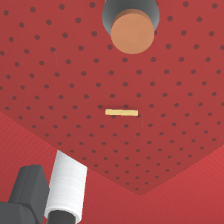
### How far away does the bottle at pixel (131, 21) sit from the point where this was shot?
approx. 6.4 inches

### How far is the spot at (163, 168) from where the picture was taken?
approx. 18.4 inches

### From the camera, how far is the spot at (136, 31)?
approx. 6.6 inches

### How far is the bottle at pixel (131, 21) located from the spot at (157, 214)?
approx. 88.0 inches

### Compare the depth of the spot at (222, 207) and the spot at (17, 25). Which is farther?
the spot at (222, 207)

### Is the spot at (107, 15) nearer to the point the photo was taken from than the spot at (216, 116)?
yes

